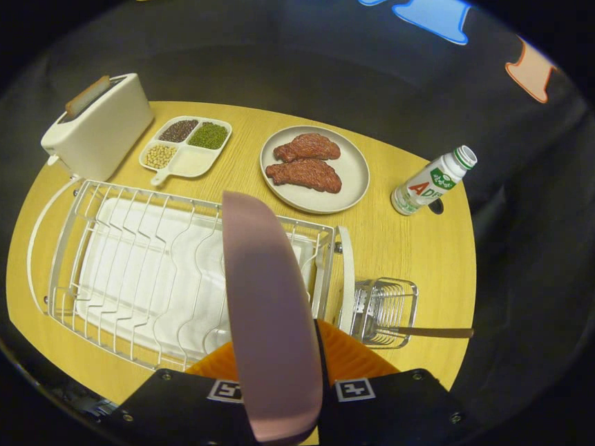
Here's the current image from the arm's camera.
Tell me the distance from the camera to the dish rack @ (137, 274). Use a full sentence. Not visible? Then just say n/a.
Looking through the camera, the dish rack @ (137, 274) is about 26.6 cm away.
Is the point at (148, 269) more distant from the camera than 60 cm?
No.
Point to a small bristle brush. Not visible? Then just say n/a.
n/a
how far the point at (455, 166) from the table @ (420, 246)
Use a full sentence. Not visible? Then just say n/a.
The distance separating the point at (455, 166) and the table @ (420, 246) is roughly 19.9 cm.
